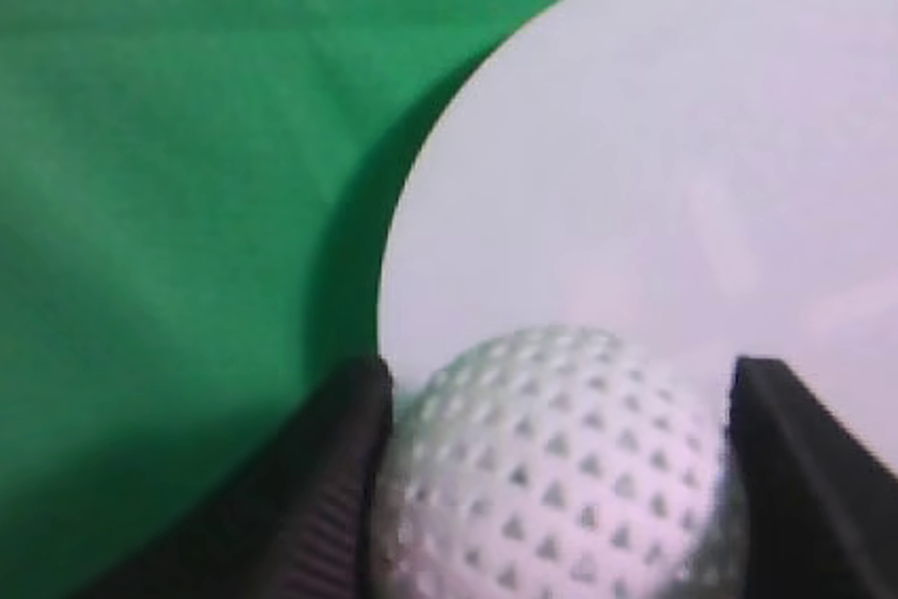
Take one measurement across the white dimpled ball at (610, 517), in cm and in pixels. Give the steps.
True size ≈ 3.5 cm
Edges: (374, 517), (745, 517)
Size in the image = 745 - 374 = 371 px
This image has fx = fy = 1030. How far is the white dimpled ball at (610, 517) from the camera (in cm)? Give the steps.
Depth = focal length * true size / size in the image = 1030 * 3.5 / 371 = 9.7 cm
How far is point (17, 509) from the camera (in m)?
0.204
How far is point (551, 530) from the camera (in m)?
0.090
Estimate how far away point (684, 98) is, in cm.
15.7
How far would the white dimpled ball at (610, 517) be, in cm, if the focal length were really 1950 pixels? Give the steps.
Depth = focal length * true size / size in the image = 1950 * 3.5 / 371 = 18.4 cm
